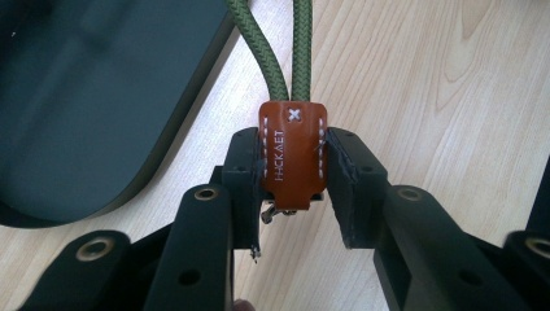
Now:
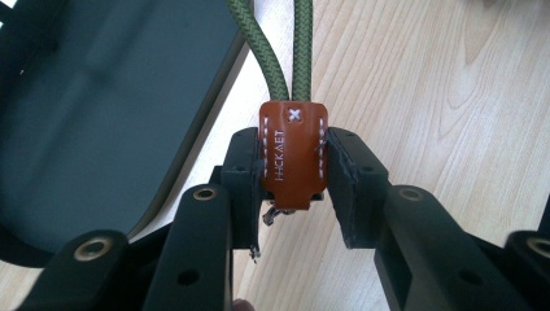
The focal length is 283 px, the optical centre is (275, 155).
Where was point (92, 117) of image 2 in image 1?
[85, 81]
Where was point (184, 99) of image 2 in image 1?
[180, 65]
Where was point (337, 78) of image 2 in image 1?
[335, 49]
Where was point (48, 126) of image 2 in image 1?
[39, 89]
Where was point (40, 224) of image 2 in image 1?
[28, 189]
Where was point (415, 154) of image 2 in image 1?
[412, 126]
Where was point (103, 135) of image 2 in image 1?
[96, 100]
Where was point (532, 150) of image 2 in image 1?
[528, 125]
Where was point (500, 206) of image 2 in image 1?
[496, 179]
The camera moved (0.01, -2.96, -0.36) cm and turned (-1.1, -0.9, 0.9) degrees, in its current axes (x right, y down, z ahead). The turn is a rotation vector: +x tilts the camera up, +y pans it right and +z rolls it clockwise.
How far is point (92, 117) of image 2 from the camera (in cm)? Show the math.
Same point in image 1: (85, 81)
Lens distortion: small
Without the rotation = (85, 81) rotated by (1.1, 0.9, -0.9) degrees = (89, 79)
Parallax in y = 79 - 117 = -38 px
Pixels from centre = 79 - 155 = -76 px
Depth = (focal length * move down - pixels from centre * move ahead) / parallax = (283 * (-2.96) - (-76) * (-0.36)) / (-38) = (-837.68 - 27.36) / (-38) = -865.04 / (-38) = 22.8 cm
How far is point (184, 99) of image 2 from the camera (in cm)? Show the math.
Same point in image 1: (180, 65)
Lens distortion: small
Without the rotation = (180, 65) rotated by (1.1, 0.9, -0.9) degrees = (183, 61)
Parallax in y = 61 - 99 = -38 px
Pixels from centre = 61 - 155 = -94 px
Depth = (focal length * move down - pixels from centre * move ahead) / parallax = (283 * (-2.96) - (-94) * (-0.36)) / (-38) = (-837.68 - 33.84) / (-38) = -871.52 / (-38) = 22.9 cm
